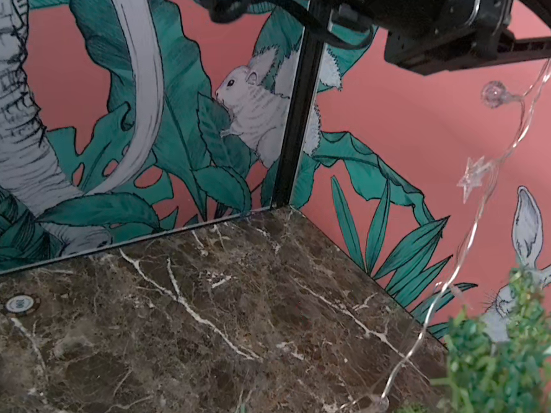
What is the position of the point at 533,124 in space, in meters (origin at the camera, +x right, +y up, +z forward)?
(0.360, 0.108, 0.521)

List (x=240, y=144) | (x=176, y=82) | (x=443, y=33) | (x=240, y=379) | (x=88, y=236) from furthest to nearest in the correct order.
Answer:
(x=240, y=144)
(x=88, y=236)
(x=176, y=82)
(x=240, y=379)
(x=443, y=33)

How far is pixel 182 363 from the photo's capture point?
0.57 meters

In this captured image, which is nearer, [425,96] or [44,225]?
[425,96]

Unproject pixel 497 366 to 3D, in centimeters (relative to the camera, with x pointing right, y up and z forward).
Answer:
(6.2, -4.2, 10.4)

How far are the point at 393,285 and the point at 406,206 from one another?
6.01 inches

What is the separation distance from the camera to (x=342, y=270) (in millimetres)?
781

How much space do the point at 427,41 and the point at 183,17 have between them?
53.7cm

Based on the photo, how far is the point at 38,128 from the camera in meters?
0.64

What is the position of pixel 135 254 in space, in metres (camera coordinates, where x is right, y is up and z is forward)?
(-0.209, -0.074, 0.726)

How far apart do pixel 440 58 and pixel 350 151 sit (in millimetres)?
592

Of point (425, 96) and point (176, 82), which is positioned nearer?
point (425, 96)

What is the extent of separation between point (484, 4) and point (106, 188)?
2.209 ft

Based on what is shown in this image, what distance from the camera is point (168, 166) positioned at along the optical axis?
0.78m

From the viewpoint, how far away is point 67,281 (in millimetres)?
662

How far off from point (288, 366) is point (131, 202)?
381mm

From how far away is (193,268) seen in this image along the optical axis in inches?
28.39

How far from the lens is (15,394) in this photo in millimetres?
520

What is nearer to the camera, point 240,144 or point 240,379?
point 240,379

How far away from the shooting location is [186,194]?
2.750 ft

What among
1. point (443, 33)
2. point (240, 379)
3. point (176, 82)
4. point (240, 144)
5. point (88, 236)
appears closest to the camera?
point (443, 33)

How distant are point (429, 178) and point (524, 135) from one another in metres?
0.17

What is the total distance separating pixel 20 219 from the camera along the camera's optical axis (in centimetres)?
69.3
